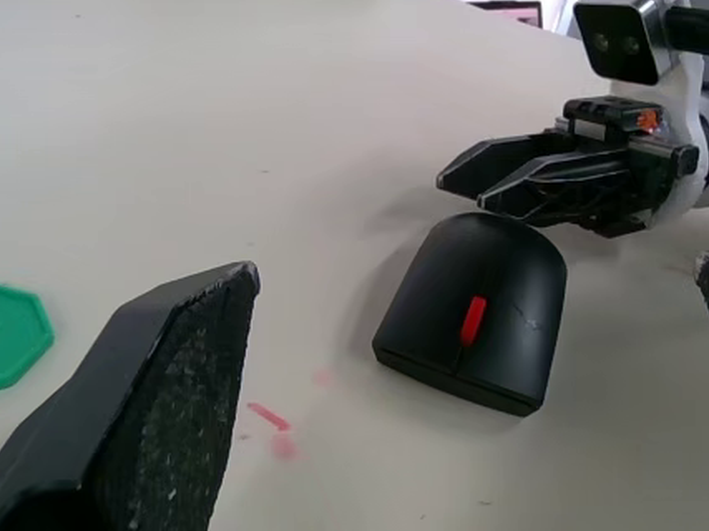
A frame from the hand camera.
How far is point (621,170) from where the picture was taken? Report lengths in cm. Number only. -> 27.3
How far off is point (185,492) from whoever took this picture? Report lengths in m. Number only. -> 0.076
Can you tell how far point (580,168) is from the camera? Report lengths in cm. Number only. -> 27.1
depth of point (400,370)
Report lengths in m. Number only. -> 0.221
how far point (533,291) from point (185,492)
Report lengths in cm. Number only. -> 18.0
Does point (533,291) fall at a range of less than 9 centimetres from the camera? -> no
